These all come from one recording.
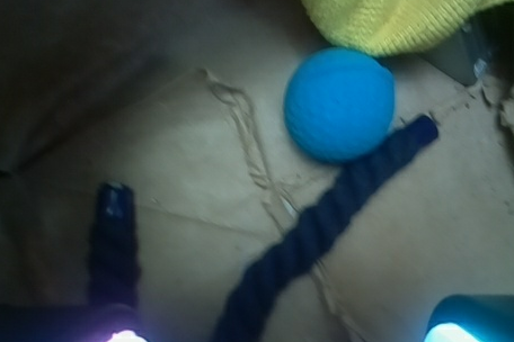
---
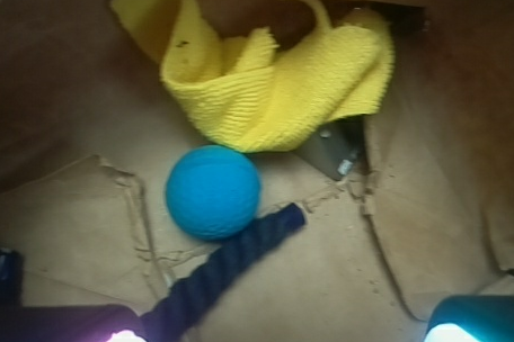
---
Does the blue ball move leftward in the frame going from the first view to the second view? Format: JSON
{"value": "yes"}

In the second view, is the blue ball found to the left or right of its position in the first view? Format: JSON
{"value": "left"}

